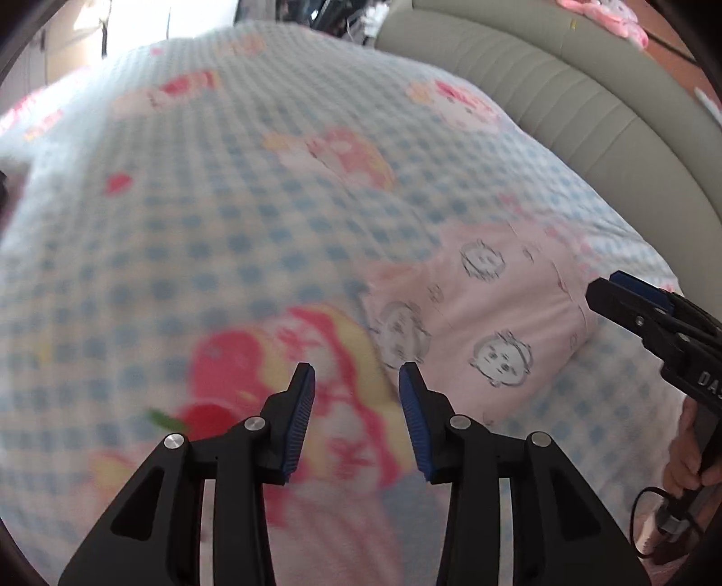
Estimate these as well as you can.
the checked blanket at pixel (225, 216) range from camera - 19.3 cm
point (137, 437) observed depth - 9.8 cm
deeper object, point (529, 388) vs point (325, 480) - point (529, 388)
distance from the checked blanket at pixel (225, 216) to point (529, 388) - 25.3 cm
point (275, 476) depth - 6.4 cm
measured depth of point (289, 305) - 16.9 cm
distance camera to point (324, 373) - 15.1 cm
